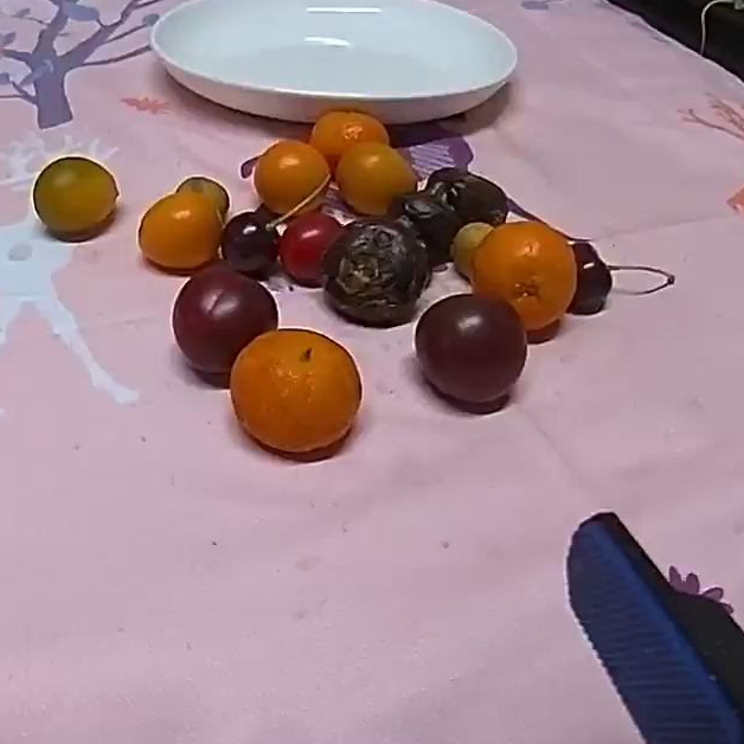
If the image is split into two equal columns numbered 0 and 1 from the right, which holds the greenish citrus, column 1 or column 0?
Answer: column 1
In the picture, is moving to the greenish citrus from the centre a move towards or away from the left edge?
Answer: towards
